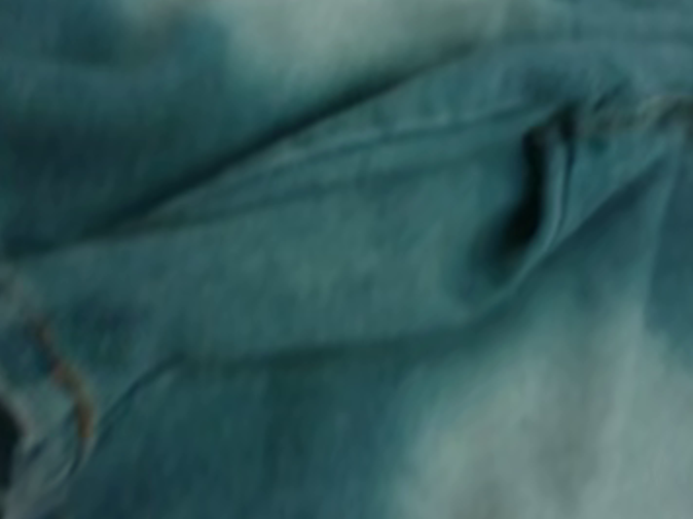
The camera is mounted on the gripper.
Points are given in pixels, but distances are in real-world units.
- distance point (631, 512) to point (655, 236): 9.8 cm
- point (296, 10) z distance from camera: 31.5 cm
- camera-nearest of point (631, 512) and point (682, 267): Point (631, 512)
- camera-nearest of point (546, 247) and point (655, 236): Point (546, 247)
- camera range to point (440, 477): 29.3 cm
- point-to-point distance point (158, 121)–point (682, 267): 21.0 cm
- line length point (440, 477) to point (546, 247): 7.9 cm
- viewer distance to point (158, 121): 27.1 cm
